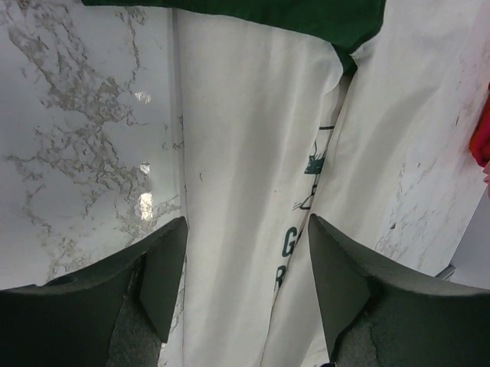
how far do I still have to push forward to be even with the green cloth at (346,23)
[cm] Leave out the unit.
9.2
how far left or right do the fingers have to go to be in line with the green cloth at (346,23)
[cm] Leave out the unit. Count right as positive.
5.5
